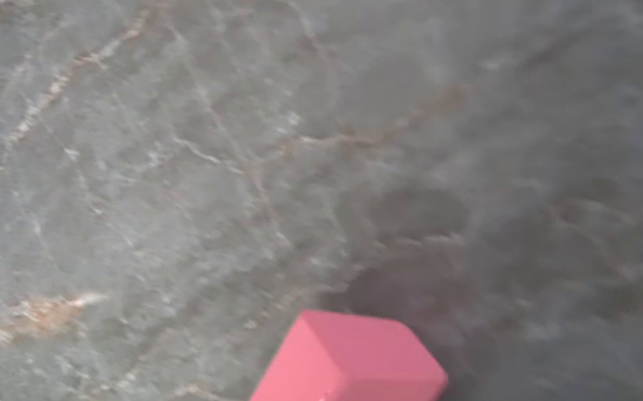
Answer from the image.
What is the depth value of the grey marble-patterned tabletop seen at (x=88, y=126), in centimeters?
13.9 centimeters

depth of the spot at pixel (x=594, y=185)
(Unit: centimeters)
9.8 centimeters

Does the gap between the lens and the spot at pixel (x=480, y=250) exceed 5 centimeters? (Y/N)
Y

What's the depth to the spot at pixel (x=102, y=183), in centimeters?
13.9 centimeters

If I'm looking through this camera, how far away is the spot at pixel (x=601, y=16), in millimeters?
96 millimeters

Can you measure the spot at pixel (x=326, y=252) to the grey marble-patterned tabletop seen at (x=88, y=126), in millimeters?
71 millimeters

